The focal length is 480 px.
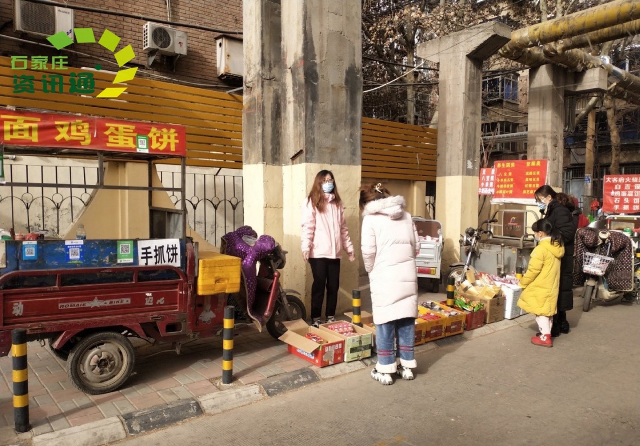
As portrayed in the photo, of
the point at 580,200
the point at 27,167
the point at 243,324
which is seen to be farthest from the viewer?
the point at 580,200

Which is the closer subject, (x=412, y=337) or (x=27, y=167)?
(x=412, y=337)

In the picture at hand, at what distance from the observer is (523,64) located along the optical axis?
40.5ft

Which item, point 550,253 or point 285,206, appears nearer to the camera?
point 550,253

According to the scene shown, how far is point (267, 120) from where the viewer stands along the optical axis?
6.83 metres

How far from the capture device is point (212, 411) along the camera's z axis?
4.04 meters

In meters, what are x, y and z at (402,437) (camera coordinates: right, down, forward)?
(0.63, 1.63, 3.65)

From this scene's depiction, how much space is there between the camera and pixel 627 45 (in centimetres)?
1798

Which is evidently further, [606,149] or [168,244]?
[606,149]

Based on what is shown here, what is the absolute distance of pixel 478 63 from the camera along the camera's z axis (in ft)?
33.8

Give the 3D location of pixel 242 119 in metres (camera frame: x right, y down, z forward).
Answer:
(-1.33, -1.77, 8.19)

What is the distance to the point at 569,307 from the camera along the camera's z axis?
6.15m

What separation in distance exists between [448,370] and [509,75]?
1974cm

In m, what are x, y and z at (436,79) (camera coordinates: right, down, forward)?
(3.98, -4.89, 16.31)

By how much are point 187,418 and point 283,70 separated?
477cm

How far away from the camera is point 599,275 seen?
7781 millimetres

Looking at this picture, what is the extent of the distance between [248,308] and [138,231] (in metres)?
3.00

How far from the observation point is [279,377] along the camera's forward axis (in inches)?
183

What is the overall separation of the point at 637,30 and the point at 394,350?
8726mm

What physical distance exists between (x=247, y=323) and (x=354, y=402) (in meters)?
1.52

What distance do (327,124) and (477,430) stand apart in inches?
173

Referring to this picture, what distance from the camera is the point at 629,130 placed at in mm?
22141

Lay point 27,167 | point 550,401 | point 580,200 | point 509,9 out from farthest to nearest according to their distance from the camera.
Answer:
point 580,200
point 509,9
point 27,167
point 550,401
